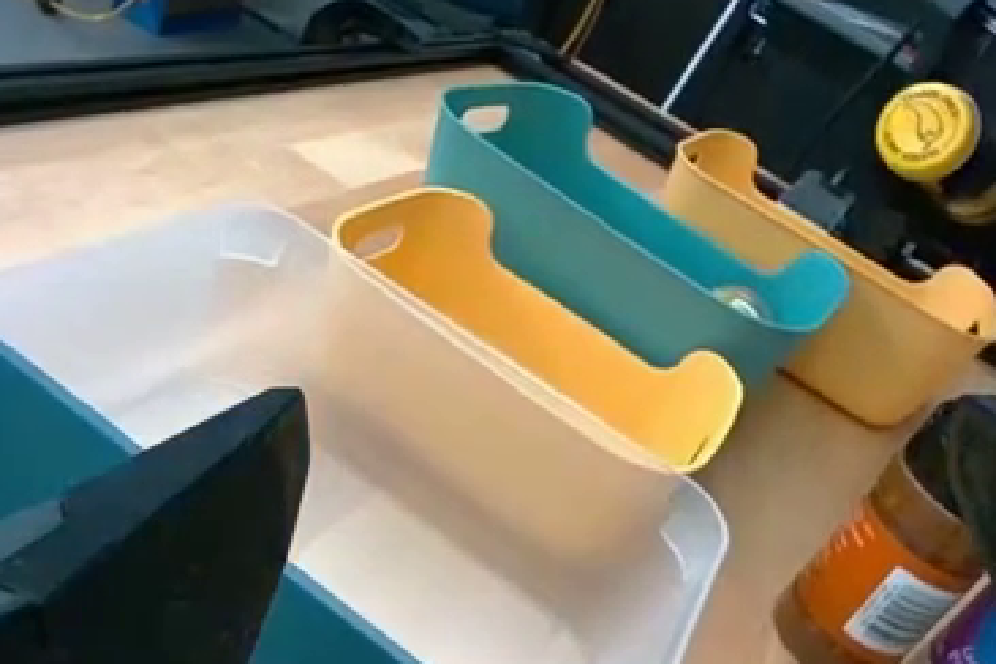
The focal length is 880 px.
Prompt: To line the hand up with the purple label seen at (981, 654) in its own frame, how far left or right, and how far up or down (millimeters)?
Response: right 144 millimeters / down 165 millimeters

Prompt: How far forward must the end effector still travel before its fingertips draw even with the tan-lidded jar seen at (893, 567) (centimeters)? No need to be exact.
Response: 15 centimeters

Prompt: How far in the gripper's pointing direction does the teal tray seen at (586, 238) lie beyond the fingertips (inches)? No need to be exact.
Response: 10 inches

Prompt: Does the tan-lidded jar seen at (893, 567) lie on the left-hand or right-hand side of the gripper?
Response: right

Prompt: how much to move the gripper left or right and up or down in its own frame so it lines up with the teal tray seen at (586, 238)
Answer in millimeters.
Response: right 15 millimeters / down 56 millimeters

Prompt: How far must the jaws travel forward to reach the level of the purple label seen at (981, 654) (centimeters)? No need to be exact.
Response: 14 centimeters

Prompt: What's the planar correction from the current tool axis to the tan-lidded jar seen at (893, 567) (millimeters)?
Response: right 113 millimeters / down 136 millimeters

